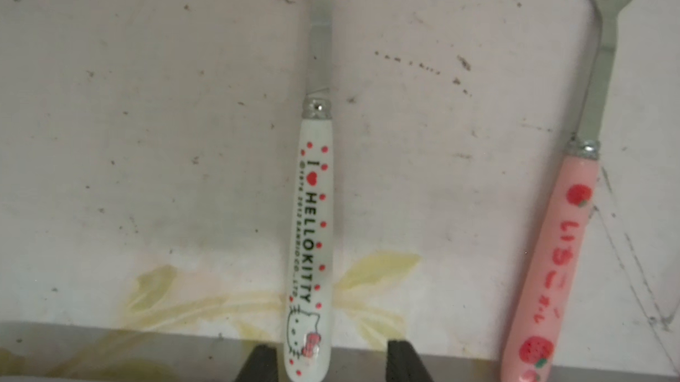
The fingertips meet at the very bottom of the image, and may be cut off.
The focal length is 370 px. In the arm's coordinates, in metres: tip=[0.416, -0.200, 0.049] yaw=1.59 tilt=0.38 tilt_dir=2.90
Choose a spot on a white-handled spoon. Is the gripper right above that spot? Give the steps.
White-handled spoon: at (311, 243)
Going straight down, the gripper lands at: (326, 317)
Error right in the image ~ -0.005 m
Error up in the image ~ 0.023 m
Image right, in the arm's axes = (cos(yaw), sin(yaw)) = (cos(1.59), sin(1.59)) = (-0.019, 1.000)
Image up, in the arm's axes = (-sin(yaw), cos(yaw)) = (-1.000, -0.019)
Move = error right * image right + error up * image up = -0.005 * (-0.019, 1.000) + 0.023 * (-1.000, -0.019) = (-0.023, -0.005) m
Target = tip + move = (0.416, -0.200) + (-0.023, -0.005) = (0.393, -0.205) m
Distance to move = sqrt((-0.023)**2 + (-0.005)**2) = 0.024 m
Lined up (within 0.02 m)? 0.024 >= 0.02, so no
